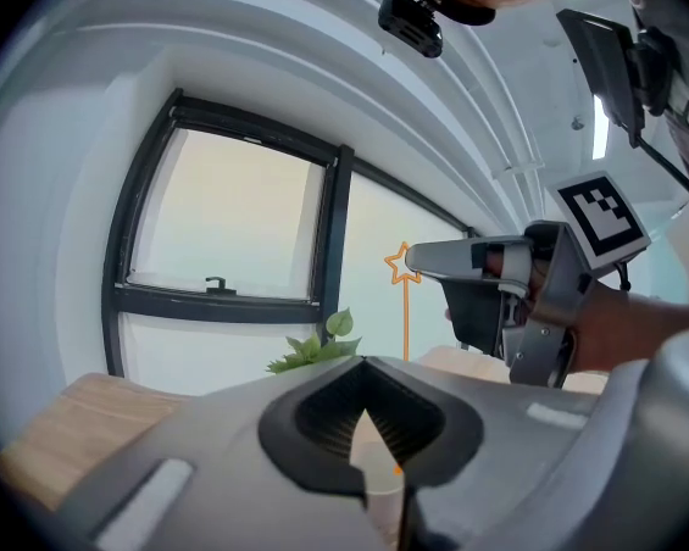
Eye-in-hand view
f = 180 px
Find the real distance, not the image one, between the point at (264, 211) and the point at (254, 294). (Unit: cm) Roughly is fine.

35 centimeters

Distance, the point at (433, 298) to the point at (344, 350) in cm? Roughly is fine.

129 centimeters

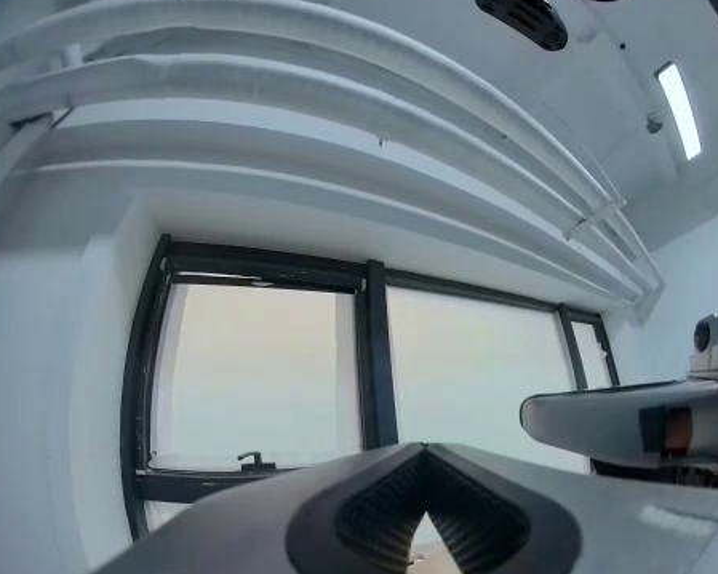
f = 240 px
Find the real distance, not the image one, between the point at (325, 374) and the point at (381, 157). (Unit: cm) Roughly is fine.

84 centimeters

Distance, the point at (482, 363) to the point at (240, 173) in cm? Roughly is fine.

134 centimeters

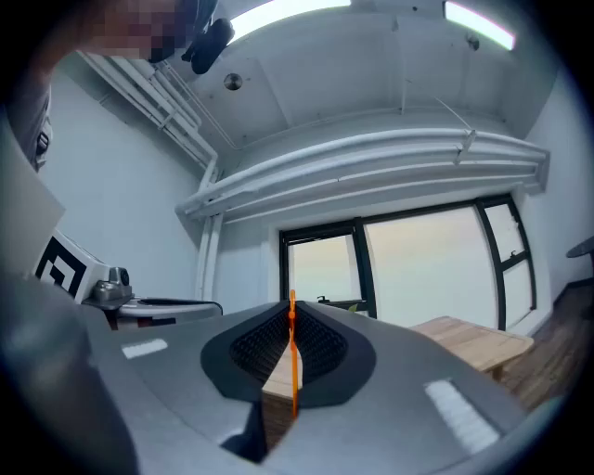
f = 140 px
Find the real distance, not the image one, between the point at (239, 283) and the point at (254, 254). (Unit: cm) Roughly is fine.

34 centimeters

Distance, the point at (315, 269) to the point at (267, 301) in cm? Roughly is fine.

58 centimeters

